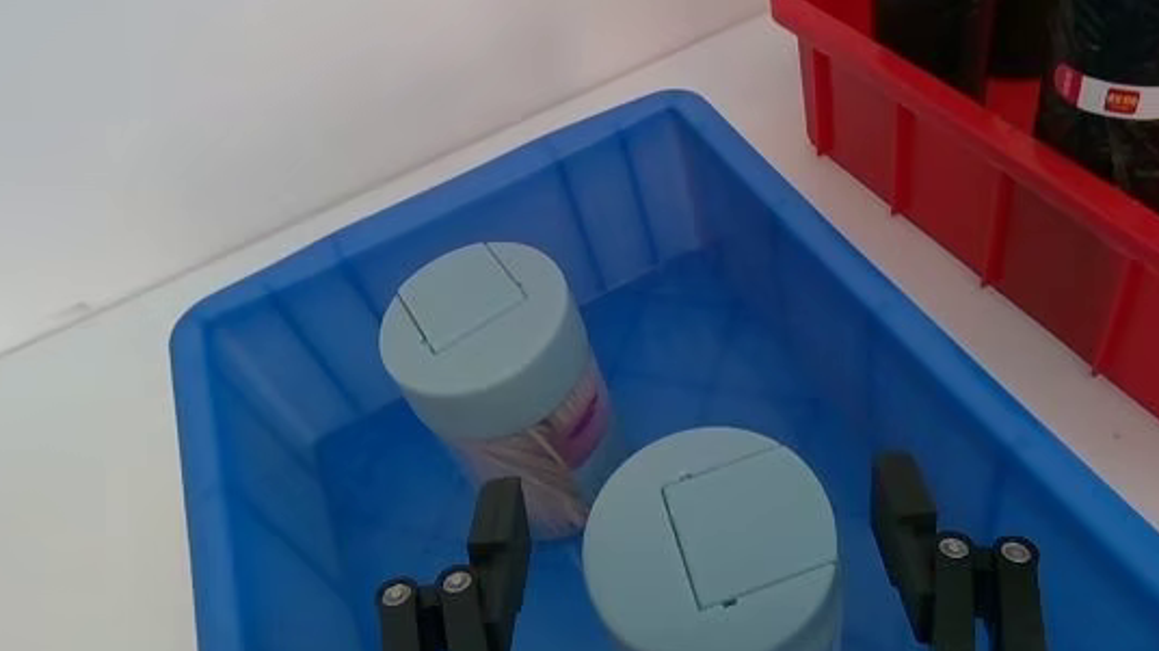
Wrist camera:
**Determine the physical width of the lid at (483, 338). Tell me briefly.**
About 4.5 cm, judging by the image.

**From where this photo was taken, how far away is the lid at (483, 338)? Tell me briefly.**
Its depth is about 20.3 cm.

